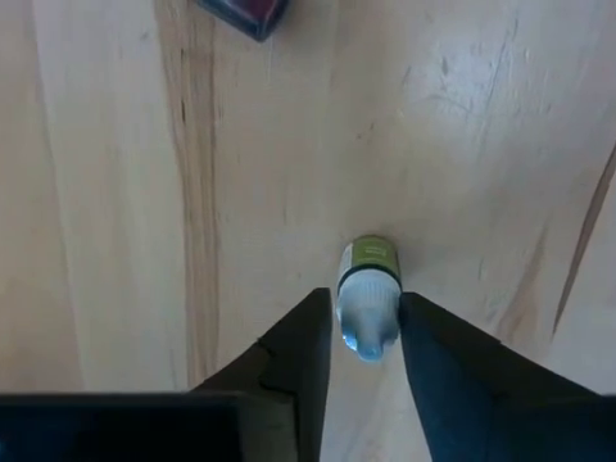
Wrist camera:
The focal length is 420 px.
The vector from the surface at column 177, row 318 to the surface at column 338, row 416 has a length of 2.9 inches.
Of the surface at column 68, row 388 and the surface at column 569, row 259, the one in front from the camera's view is the surface at column 569, row 259.
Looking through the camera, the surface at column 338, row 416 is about 6.5 inches away.
